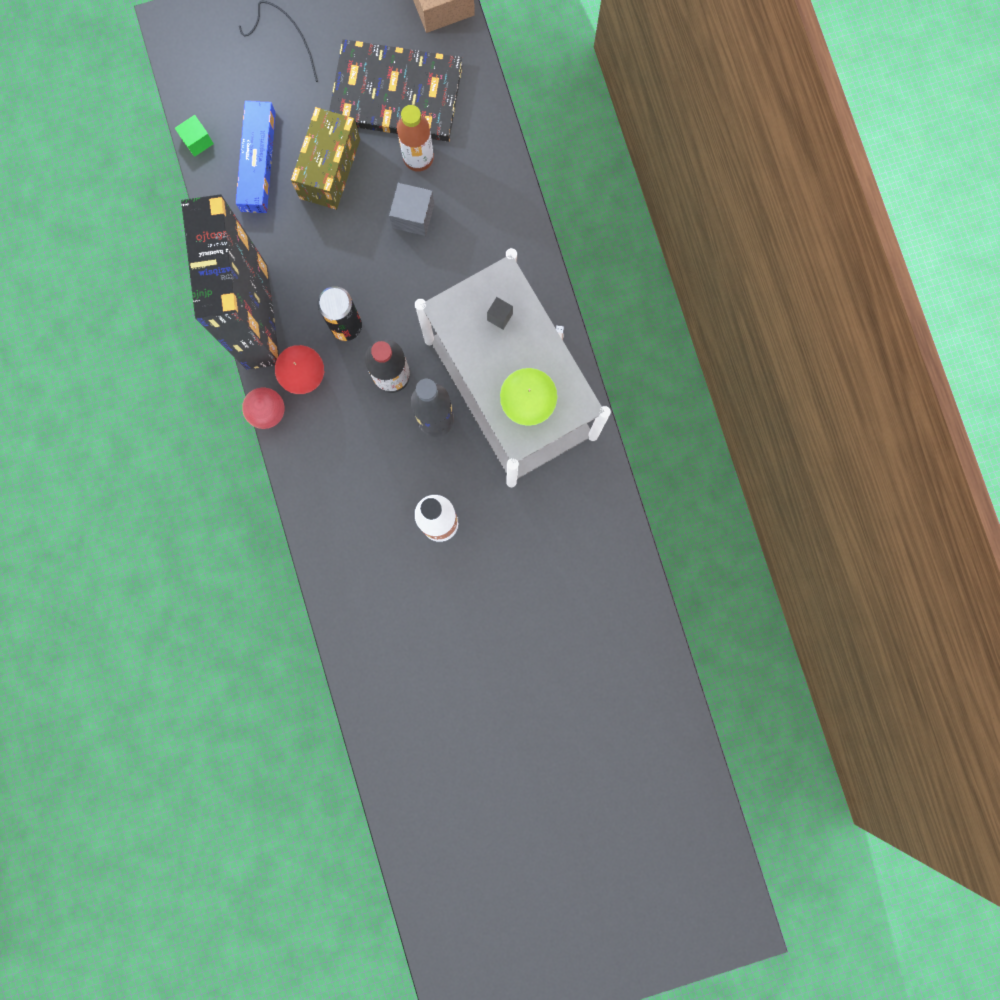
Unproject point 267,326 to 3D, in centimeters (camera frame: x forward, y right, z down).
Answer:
(173.7, -37.0, -27.6)

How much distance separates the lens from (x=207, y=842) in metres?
2.33

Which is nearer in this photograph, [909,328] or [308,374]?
[909,328]

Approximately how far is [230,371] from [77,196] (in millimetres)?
544

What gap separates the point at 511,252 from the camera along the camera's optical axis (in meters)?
1.61

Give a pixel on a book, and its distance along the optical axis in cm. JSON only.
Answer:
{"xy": [395, 85], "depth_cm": 183.6}

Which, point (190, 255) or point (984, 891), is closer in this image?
point (190, 255)

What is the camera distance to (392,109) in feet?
6.01

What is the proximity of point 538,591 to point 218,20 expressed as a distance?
3.672 ft

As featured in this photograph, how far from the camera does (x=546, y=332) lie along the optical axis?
5.247ft

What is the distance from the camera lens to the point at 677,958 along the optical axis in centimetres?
169.8

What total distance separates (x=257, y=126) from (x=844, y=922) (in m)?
1.95

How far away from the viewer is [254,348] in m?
1.69

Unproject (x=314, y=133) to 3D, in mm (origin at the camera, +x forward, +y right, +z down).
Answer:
(1768, -301, -594)

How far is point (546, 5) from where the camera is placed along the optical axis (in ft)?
8.33

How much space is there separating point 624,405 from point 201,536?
38.53 inches

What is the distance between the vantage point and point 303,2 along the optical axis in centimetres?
187.7

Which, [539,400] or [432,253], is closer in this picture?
[539,400]

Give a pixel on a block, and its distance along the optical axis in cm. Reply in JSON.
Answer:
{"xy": [194, 135], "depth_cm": 180.8}
